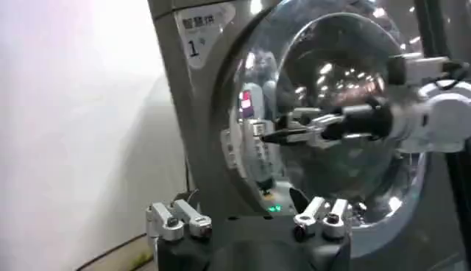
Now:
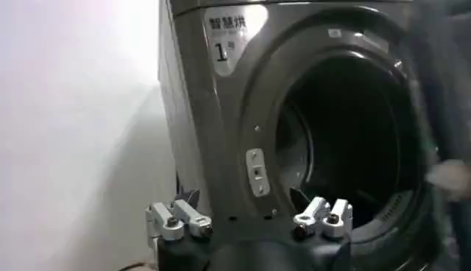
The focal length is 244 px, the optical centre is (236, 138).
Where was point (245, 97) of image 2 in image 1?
[217, 86]
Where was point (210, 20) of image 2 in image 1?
[183, 21]
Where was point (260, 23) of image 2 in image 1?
[228, 19]
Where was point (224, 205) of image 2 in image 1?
[203, 176]
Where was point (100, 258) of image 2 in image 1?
[124, 228]
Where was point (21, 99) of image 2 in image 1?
[46, 93]
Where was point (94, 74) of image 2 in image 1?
[105, 66]
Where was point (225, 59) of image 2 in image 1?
[197, 54]
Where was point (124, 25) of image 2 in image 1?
[128, 17]
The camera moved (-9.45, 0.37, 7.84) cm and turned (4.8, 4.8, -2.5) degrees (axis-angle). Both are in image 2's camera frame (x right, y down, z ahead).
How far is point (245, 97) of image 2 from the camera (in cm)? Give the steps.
Match in image 1: (217, 86)
Lens distortion: small
With the camera's turn undone = (217, 86) rotated by (-4.8, -4.8, 2.5) degrees = (199, 105)
Shift in x = 199 - 245 = -46 px
Pixels from centre = 199 - 236 = -37 px
Depth = (focal length * move right - pixels from centre * move ahead) / shift = (244 * (-9.45) - (-37) * 7.84) / (-46) = (-2305.8 - (-290.08)) / (-46) = -2015.72 / (-46) = 43.8 cm
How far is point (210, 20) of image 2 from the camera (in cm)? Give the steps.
Match in image 1: (183, 21)
Lens distortion: small
With the camera's turn undone = (183, 21) rotated by (-4.8, -4.8, 2.5) degrees = (168, 41)
Shift in x = 168 - 210 = -42 px
Pixels from centre = 168 - 236 = -68 px
Depth = (focal length * move right - pixels from centre * move ahead) / shift = (244 * (-9.45) - (-68) * 7.84) / (-42) = (-2305.8 - (-533.12)) / (-42) = -1772.68 / (-42) = 42.2 cm
